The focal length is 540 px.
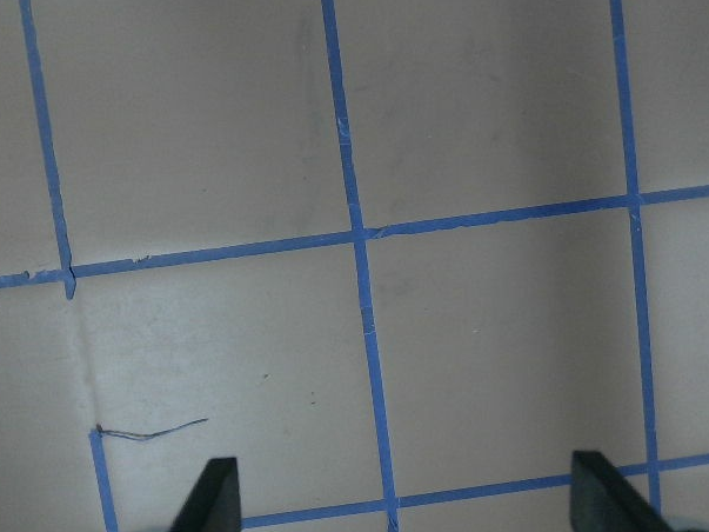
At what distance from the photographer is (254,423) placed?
1.559 ft

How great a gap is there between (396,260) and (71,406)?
307 mm

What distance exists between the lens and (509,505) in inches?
19.08

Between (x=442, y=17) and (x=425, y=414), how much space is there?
33.7 cm

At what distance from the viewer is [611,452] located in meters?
0.481

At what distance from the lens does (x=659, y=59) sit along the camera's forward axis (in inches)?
17.74

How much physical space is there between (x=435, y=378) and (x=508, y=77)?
0.263 m

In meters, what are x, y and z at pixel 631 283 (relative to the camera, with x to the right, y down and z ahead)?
(0.242, 0.015, 0.468)

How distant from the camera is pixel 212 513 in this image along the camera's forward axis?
12.0cm

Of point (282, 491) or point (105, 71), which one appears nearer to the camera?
point (105, 71)

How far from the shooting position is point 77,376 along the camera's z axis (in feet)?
1.540

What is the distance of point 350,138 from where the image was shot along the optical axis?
17.86 inches

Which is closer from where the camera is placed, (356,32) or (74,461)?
(356,32)

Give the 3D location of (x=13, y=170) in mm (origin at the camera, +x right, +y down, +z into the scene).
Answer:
(-281, -79, 453)

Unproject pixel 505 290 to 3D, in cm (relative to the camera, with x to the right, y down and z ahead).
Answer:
(13.0, 2.1, 46.7)

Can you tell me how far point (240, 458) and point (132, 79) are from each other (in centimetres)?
33.2

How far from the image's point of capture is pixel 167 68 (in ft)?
1.465

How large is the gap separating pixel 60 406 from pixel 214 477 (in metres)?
0.410

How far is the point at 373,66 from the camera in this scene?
448 millimetres

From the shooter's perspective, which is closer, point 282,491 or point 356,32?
point 356,32

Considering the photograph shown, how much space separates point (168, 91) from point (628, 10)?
1.270ft
